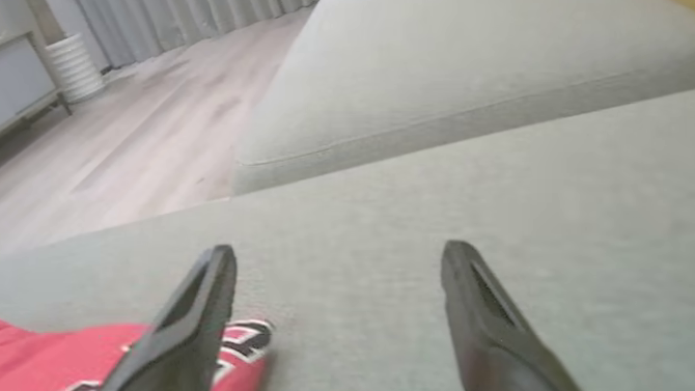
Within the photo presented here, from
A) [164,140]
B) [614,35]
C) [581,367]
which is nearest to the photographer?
[581,367]

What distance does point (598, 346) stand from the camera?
7.28 inches

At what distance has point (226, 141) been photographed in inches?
66.32

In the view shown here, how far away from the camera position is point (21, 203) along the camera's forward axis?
180.3 cm

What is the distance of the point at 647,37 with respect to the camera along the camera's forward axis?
517 mm

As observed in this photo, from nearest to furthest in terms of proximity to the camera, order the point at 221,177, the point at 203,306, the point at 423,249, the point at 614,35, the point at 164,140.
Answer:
the point at 203,306 < the point at 423,249 < the point at 614,35 < the point at 221,177 < the point at 164,140

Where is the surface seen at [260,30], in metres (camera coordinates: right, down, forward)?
(-0.551, -1.040, 3.266)

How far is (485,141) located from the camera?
372 mm

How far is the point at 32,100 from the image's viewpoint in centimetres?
260.1

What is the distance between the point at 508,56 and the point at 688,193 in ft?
1.11

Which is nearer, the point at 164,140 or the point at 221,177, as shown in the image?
the point at 221,177

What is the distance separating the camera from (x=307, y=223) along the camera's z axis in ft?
1.05

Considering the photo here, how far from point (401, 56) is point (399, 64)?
0.085ft

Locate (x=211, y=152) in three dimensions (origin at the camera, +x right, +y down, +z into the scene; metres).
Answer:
(-0.441, -0.136, 1.645)

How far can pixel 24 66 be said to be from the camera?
2.59 meters

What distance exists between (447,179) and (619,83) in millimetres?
276

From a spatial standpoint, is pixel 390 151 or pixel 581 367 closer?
pixel 581 367

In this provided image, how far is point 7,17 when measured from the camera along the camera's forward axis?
289.8 centimetres

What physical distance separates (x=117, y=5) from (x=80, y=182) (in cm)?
226.5

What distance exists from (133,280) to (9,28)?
3295 mm

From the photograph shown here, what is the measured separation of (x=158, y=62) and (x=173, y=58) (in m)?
0.13

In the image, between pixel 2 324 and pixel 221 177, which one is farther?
pixel 221 177

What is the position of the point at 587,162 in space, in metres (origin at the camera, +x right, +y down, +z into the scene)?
(0.136, -0.019, 0.296)
